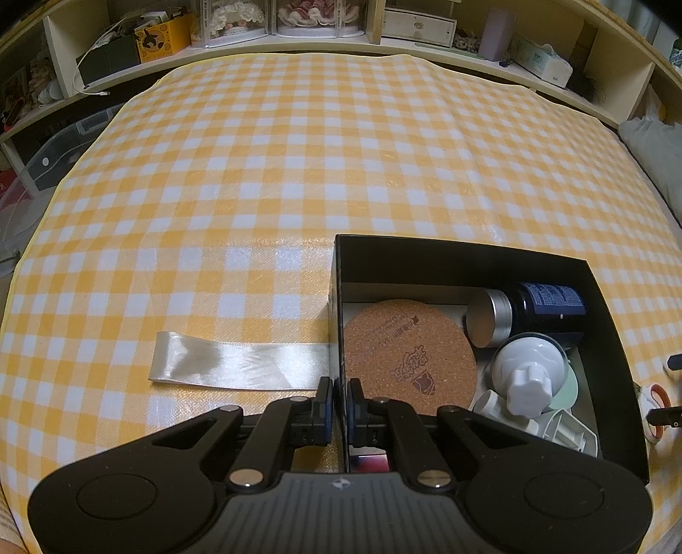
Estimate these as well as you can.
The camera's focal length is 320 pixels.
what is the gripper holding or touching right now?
its jaws are closed around the near side of the black box, or at least right up against it.
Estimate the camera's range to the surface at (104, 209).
about 24.4 centimeters
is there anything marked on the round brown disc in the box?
yes, it has a dark printed design and some small lettering on it.
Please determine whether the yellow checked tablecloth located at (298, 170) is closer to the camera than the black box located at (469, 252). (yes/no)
no
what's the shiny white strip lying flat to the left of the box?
a satin ribbon
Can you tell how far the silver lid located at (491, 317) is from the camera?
about 18.7 centimeters
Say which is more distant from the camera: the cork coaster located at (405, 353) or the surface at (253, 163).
the surface at (253, 163)
